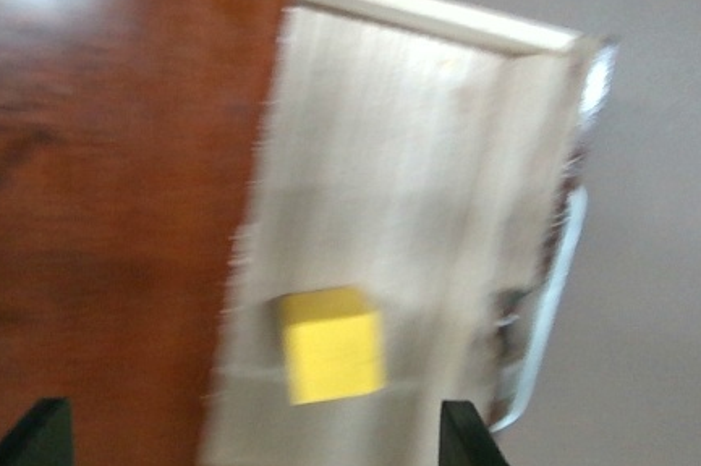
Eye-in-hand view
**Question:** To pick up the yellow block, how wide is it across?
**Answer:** 5.5 cm

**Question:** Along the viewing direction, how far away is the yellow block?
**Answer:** 35.4 cm

